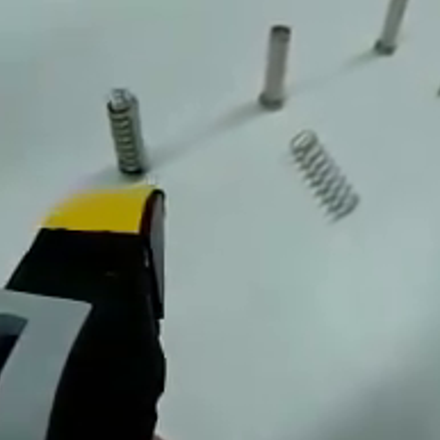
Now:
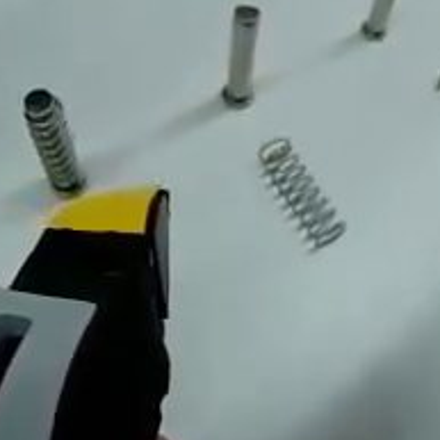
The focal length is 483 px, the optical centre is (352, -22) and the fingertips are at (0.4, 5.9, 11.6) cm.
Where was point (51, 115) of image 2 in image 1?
[129, 108]
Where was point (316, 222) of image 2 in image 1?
[335, 199]
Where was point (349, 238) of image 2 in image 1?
[364, 212]
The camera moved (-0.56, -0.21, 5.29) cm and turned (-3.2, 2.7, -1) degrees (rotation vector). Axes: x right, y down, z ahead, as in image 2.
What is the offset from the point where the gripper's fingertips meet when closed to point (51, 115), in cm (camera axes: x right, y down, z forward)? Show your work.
Match in image 1: (129, 108)
Lens distortion: too large to triangulate
Depth ≈ 14.1 cm
Right of the camera ≈ -10.6 cm
Down from the camera ≈ 4.8 cm
Offset = (right, down, depth) − fingertips = (-10.6, 4.8, 14.1) − (0.4, 5.9, 11.6) = (-11.0, -1.1, 2.5) cm
If I closed now, would that point be between the fingertips? no
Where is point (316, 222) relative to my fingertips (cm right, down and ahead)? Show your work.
Match in image 1: (335, 199)
Lens distortion: noticeable, but triangulation still works here
Without the rotation = (335, 199) rotated by (3.2, -2.7, 1) degrees = (309, 167)
Disparity in y = 167 − 222 = -55 px
Pixels from centre = 167 − (-22) = 189 px
Depth = (focal length × move down − pixels from centre × move ahead) ÷ disparity = (483 × (-0.21) − 189 × 5.29) ÷ (-55) = (-101.43 − 999.81) ÷ (-55) = -1101.24 ÷ (-55) = 20.0 cm
Right of the camera ≈ -1.7 cm
Down from the camera ≈ 11.1 cm
Offset = (right, down, depth) − fingertips = (-1.7, 11.1, 20.0) − (0.4, 5.9, 11.6) = (-2.1, 5.2, 8.4) cm
If I closed now, would that point be between the fingertips? no
